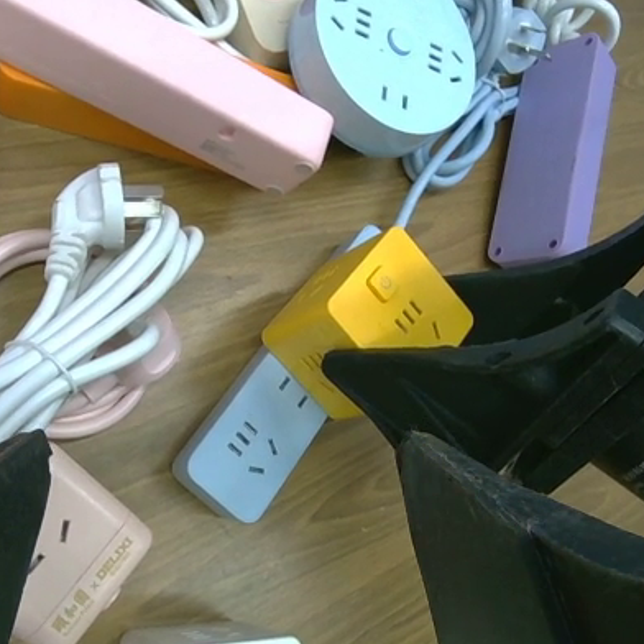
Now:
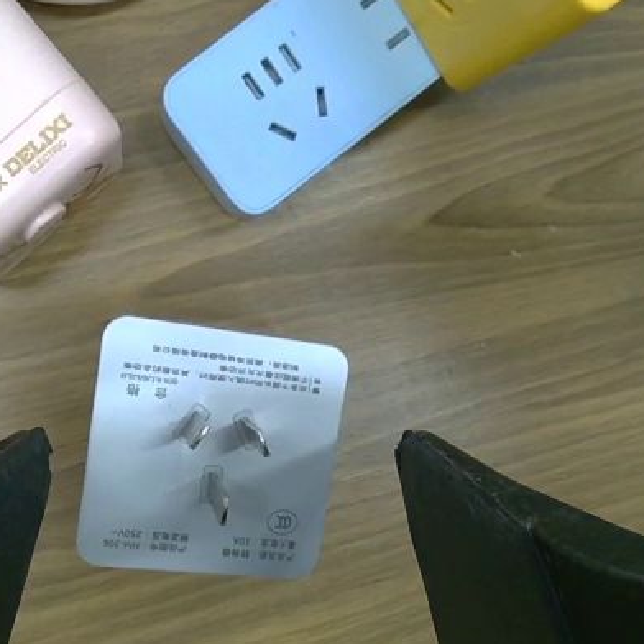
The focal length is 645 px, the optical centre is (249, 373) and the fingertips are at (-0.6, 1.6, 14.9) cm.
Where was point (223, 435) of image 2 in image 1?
out of view
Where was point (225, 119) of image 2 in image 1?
[224, 471]
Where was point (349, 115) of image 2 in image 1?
[288, 451]
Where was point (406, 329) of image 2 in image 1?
[310, 595]
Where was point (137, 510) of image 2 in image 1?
out of view
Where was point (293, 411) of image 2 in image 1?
out of view
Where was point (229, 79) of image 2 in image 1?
[221, 449]
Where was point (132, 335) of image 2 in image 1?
out of view
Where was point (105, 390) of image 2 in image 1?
out of view
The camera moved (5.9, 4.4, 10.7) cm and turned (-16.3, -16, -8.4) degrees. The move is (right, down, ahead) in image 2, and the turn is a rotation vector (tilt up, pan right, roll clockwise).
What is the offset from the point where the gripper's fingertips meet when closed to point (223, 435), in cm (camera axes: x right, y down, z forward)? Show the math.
Match in image 1: out of view, so can't triangulate
Depth by eye ≈ 15.1 cm
Right of the camera = (x - centre x) · depth / focal length = (223 - 249) · 15.1 / 645 = -0.6 cm
Down from the camera = (y - centre y) · depth / focal length = (435 - 373) · 15.1 / 645 = 1.5 cm
From the fingertips = (right, down, depth) - fingertips = (-0.6, 1.5, 15.1) - (-0.6, 1.6, 14.9) = (0.0, -0.1, 0.2) cm
Would the fingertips close on that exact spot? yes
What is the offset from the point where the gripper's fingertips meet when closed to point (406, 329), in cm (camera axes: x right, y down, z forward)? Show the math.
Match in image 1: (310, 595)
Lens distortion: small
With the camera's turn undone = (310, 595) rotated by (16.3, 16, 8.4) degrees = (472, 430)
Shift in y = 430 - 329 = 101 px
Pixels from centre = 430 - 373 = 57 px
Depth = (focal length · move down - pixels from centre · move ahead) / shift = (645 · 4.4 - 57 · 10.7) / 101 = (2838 - 609.9) / 101 = 2228.1 / 101 = 22.1 cm
Right of the camera = (x - centre x) · depth / focal length = (406 - 249) · 22.1 / 645 = 5.4 cm
Down from the camera = (y - centre y) · depth / focal length = (329 - 373) · 22.1 / 645 = -1.5 cm
From the fingertips = (right, down, depth) - fingertips = (5.4, -1.5, 22.1) - (-0.6, 1.6, 14.9) = (6.0, -3.1, 7.2) cm
Would the fingertips close on that exact spot? no
